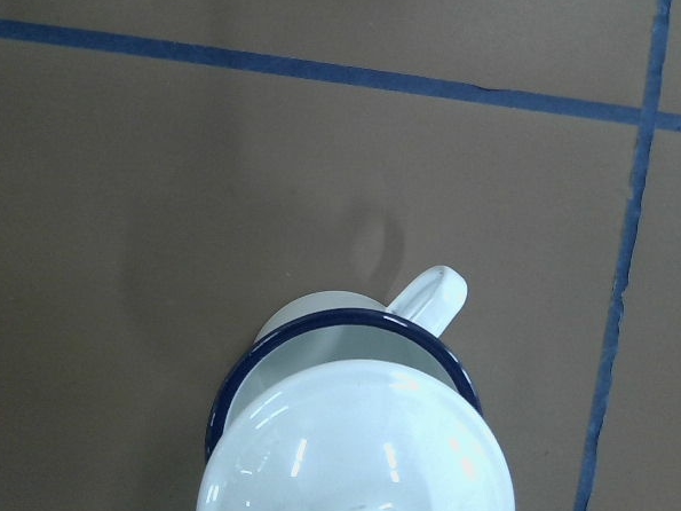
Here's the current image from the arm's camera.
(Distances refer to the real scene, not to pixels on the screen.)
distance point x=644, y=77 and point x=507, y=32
about 83mm
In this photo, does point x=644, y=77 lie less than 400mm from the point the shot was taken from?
yep
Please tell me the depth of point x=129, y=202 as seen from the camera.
about 291mm
